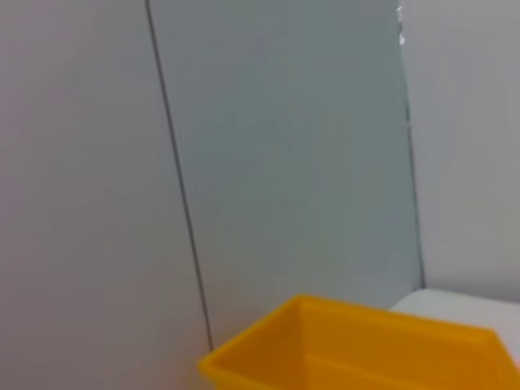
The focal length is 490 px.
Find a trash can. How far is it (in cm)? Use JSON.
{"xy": [366, 348], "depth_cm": 45.1}
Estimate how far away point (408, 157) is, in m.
0.72
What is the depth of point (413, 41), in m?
0.69
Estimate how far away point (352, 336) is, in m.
0.46
